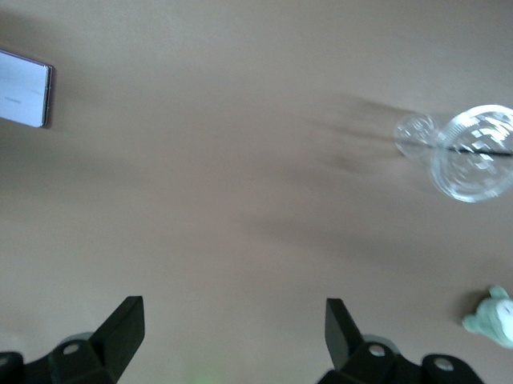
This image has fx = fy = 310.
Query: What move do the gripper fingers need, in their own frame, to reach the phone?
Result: left 29.0 centimetres / up 18.2 centimetres / forward 26.3 centimetres
